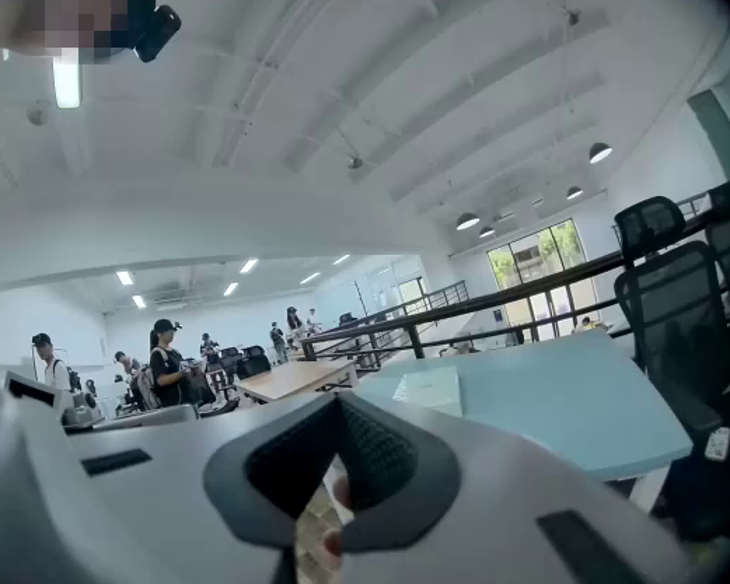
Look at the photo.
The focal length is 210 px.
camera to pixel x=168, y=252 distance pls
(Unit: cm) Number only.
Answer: 159
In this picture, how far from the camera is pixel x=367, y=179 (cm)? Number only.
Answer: 434
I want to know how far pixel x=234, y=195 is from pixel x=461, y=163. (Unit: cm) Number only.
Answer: 485
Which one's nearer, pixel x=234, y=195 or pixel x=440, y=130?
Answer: pixel x=234, y=195
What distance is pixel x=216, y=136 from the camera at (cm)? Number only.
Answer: 172
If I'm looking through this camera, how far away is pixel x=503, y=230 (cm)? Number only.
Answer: 619
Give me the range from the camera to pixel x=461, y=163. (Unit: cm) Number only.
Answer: 438
